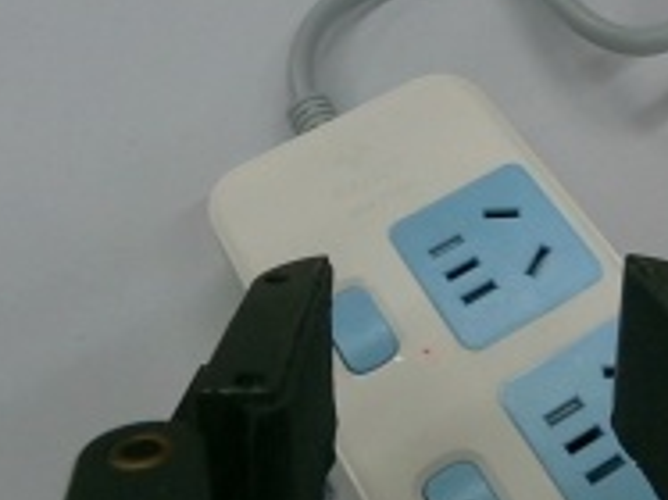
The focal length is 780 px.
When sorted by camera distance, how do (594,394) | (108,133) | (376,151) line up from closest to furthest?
(594,394) < (376,151) < (108,133)

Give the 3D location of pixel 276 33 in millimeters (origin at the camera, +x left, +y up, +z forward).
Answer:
(17, 65, 238)

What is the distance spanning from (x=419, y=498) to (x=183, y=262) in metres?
0.093

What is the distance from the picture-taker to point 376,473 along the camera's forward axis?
143 millimetres

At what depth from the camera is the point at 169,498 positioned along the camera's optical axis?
65 millimetres

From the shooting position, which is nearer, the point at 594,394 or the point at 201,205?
the point at 594,394

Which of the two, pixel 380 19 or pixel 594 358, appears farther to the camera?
pixel 380 19

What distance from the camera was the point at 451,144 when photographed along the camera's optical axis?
0.175m

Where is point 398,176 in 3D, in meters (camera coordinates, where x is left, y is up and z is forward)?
(-0.015, 0.016, 0.173)

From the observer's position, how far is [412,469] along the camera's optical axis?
0.142m

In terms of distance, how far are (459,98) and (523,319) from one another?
0.191 ft

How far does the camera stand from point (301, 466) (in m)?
0.078

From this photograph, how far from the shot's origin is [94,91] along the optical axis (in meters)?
0.235

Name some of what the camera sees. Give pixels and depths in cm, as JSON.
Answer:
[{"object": "strip", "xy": [444, 319], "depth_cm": 15.5}, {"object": "blue switch", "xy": [362, 326], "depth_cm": 15.7}]

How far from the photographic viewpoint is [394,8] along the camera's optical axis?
23.8 centimetres

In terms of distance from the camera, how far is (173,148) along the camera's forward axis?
222 mm

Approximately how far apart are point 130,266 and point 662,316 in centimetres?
14.9

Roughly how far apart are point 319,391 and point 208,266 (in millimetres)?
118
